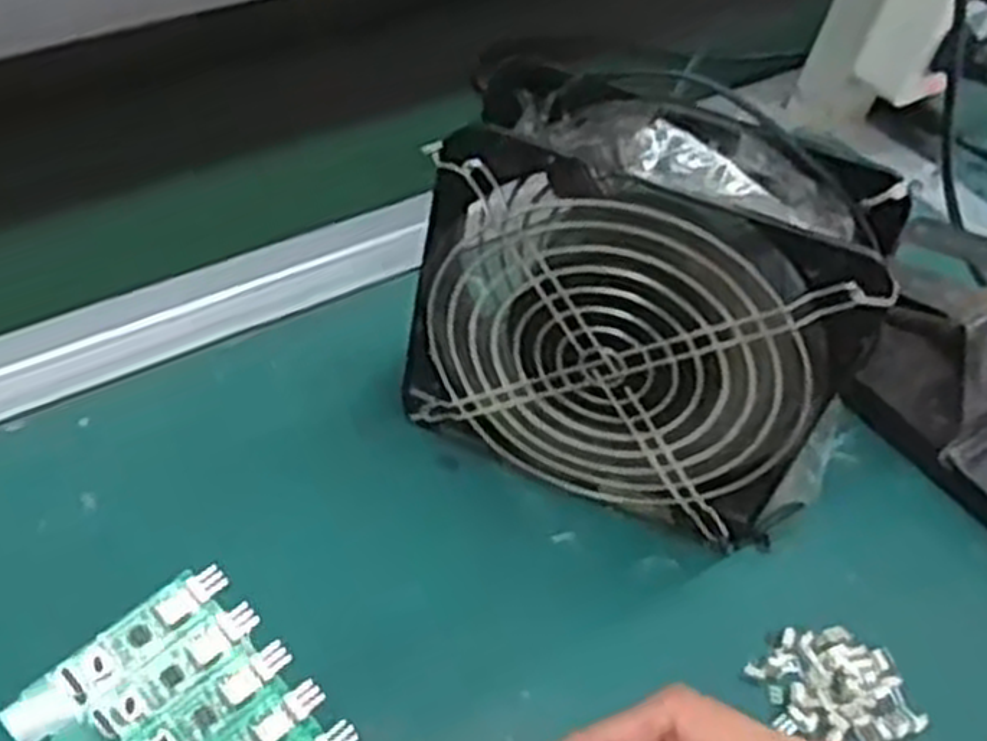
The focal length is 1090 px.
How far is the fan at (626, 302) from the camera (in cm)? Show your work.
Edge pixels: (434, 150), (871, 349)
True size: about 17.7 cm
Apparent size = sqrt((871 - 434)^2 + (349 - 150)^2) = 480 px
Depth = focal length * true size / apparent size = 1090 * 17.7 / 480 = 40.2 cm
